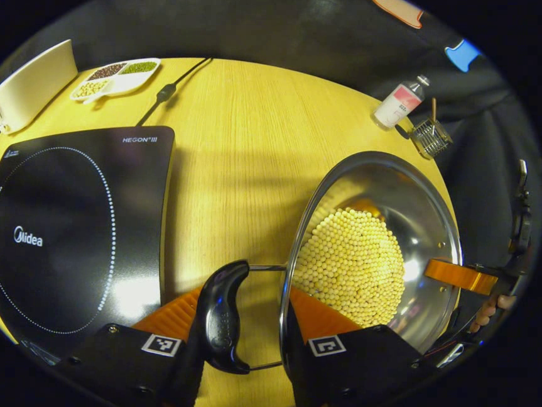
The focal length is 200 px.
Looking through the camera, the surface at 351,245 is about 20 centimetres away.
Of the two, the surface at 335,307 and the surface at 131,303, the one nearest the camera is the surface at 131,303.
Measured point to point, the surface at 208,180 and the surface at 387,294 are 25 centimetres apart.
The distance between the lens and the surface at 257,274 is 17 centimetres.
